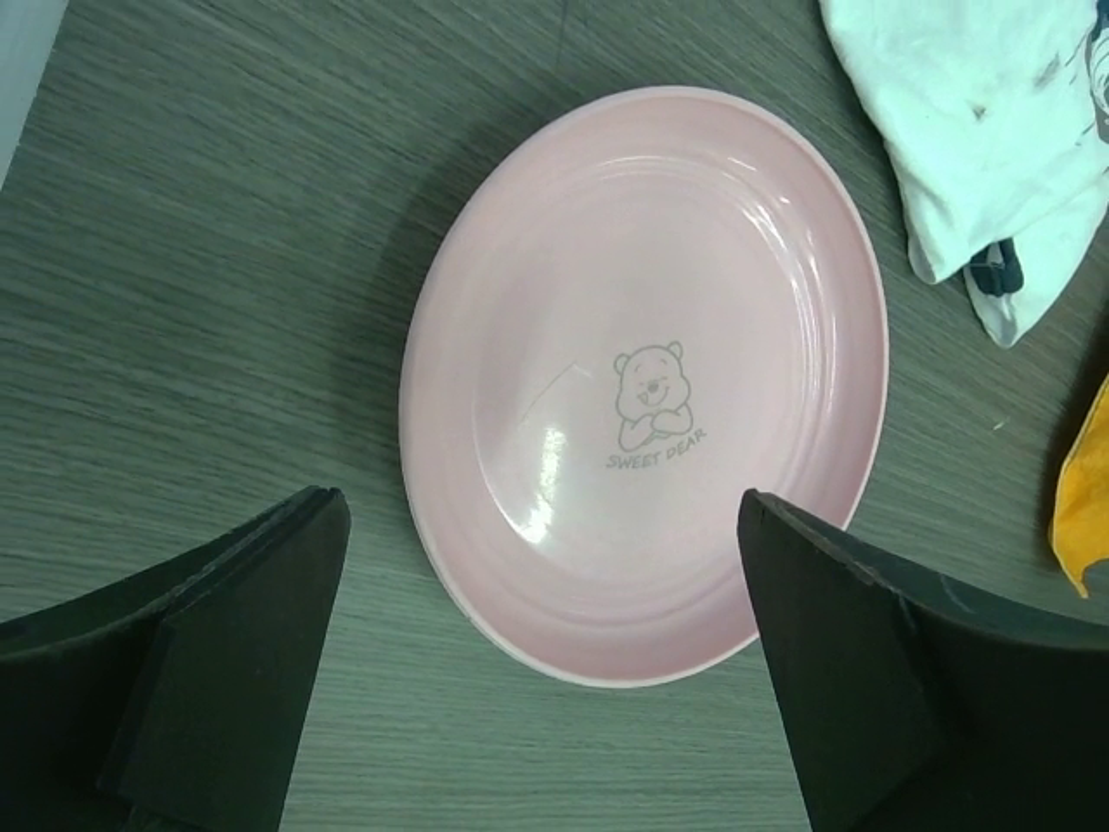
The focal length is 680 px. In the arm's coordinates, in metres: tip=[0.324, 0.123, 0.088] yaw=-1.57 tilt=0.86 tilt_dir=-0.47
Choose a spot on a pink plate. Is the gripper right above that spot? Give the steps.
Pink plate: pixel (648, 338)
Where the gripper would land: (447, 456)
Gap right in the picture ≈ 0.078 m
Gap up in the picture ≈ 0.034 m
Picture right, in the arm's axes = (cos(yaw), sin(yaw)) = (cos(-1.57), sin(-1.57)) = (0.001, -1.000)
Picture up, in the arm's axes = (-sin(yaw), cos(yaw)) = (1.000, 0.001)
Move = gap right * picture right + gap up * picture up = 0.078 * (0.001, -1.000) + 0.034 * (1.000, 0.001) = (0.034, -0.078) m
New position = tip + move = (0.324, 0.123) + (0.034, -0.078) = (0.358, 0.045) m
Distance to move = sqrt(0.034^2 + (-0.078)^2) = 0.085 m
Lined up (within 0.02 m)? 0.085 >= 0.02, so no
